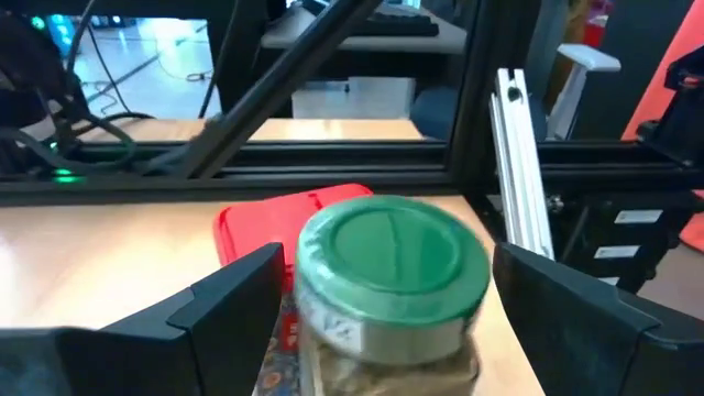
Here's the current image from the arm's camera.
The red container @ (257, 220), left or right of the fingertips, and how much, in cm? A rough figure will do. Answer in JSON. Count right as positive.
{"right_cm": -5}

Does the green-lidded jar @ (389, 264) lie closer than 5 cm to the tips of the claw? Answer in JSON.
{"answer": true}

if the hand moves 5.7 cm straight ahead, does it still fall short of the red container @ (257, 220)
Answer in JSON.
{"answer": false}

